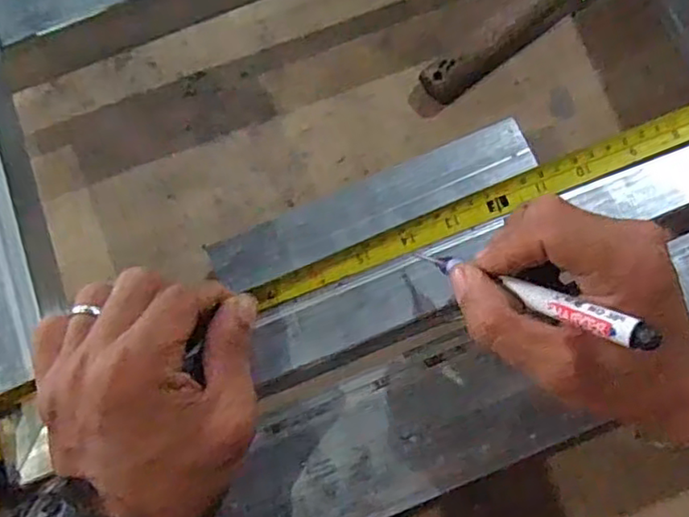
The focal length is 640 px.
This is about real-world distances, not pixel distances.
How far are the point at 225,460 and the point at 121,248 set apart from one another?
32.2 centimetres

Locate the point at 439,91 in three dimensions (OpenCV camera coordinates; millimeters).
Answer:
(86, -147, 565)

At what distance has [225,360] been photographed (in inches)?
12.19

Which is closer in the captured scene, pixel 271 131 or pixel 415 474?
pixel 415 474

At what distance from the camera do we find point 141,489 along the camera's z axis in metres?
0.279

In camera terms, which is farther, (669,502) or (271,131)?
(271,131)

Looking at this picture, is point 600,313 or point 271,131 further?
point 271,131

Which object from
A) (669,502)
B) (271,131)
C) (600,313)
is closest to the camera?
(600,313)

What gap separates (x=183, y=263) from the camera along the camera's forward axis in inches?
22.18

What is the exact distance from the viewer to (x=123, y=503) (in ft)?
0.913

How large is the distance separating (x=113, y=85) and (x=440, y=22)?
305 millimetres

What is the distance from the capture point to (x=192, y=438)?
28.3cm

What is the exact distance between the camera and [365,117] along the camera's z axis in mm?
582

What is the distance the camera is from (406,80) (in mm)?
588

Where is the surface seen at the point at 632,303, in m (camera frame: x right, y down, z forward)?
(0.115, 0.018, 0.245)

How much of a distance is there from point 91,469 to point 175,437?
41mm

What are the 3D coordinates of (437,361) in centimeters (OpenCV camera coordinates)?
(5.0, 5.6, 33.5)

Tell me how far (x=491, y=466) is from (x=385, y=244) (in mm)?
129

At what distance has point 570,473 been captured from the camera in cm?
48.5

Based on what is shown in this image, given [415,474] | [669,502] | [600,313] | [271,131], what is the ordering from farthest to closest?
[271,131]
[669,502]
[415,474]
[600,313]

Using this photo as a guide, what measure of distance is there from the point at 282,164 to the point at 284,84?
0.076 metres

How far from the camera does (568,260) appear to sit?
9.64 inches

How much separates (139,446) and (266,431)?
0.247ft
